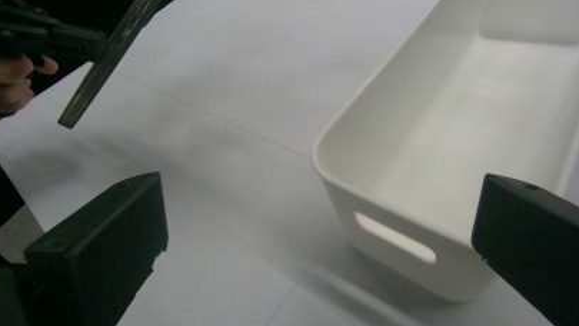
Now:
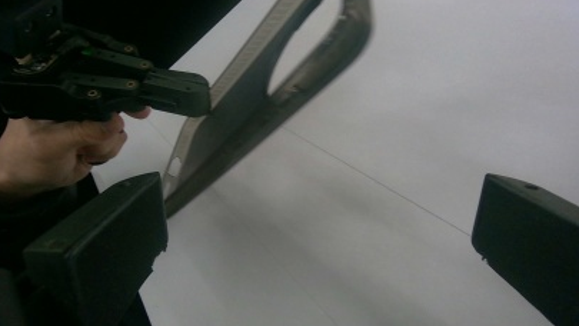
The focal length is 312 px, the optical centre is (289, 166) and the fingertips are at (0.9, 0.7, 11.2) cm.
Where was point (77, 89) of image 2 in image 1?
out of view
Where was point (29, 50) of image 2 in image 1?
out of view
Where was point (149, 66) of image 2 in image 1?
[56, 22]
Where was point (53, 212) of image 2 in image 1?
out of view
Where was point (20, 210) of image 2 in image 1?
out of view
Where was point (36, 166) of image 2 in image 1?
out of view
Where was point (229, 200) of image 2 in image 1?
[131, 155]
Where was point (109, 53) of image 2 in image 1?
[20, 10]
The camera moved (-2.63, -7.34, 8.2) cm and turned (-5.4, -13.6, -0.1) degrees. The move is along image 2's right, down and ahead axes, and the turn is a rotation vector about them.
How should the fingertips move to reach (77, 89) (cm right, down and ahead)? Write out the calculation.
Same point in image 1: out of view, so can't triangulate
Depth by eye ≈ 18.8 cm
Right of the camera = (x - centre x) * depth / focal length = (77 - 289) * 18.8 / 312 = -12.8 cm
Down from the camera = (y - centre y) * depth / focal length = (89 - 166) * 18.8 / 312 = -4.6 cm
Offset = (right, down, depth) - fingertips = (-12.8, -4.6, 18.8) - (0.9, 0.7, 11.2) = (-13.7, -5.3, 7.6) cm
If I closed now, would that point be between the fingertips? no
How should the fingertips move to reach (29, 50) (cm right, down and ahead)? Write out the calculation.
Same point in image 1: out of view, so can't triangulate
Depth by eye ≈ 18.2 cm
Right of the camera = (x - centre x) * depth / focal length = (29 - 289) * 18.2 / 312 = -15.2 cm
Down from the camera = (y - centre y) * depth / focal length = (50 - 166) * 18.2 / 312 = -6.8 cm
Offset = (right, down, depth) - fingertips = (-15.2, -6.8, 18.2) - (0.9, 0.7, 11.2) = (-16.1, -7.5, 7.0) cm
If I closed now, would that point be between the fingertips? no
